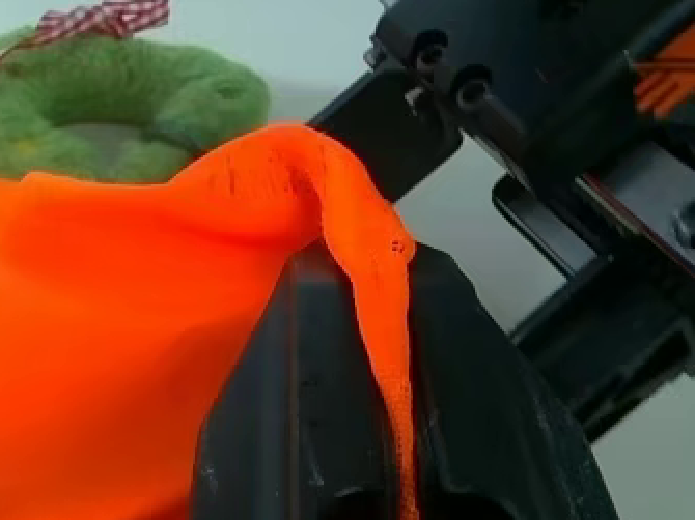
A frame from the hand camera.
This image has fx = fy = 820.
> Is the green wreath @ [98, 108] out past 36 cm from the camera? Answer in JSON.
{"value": false}
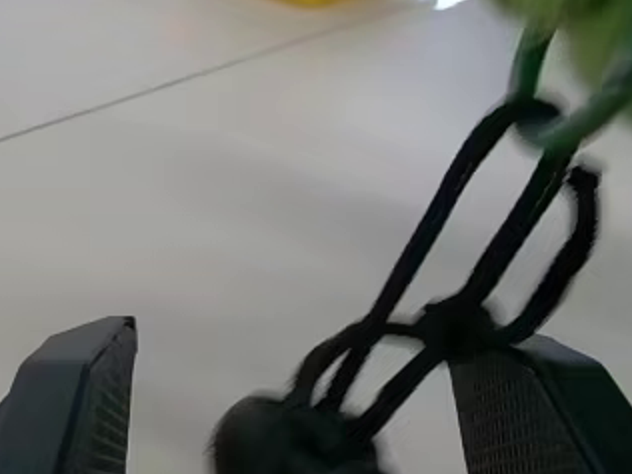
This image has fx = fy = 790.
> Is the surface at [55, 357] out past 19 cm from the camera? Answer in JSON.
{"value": false}
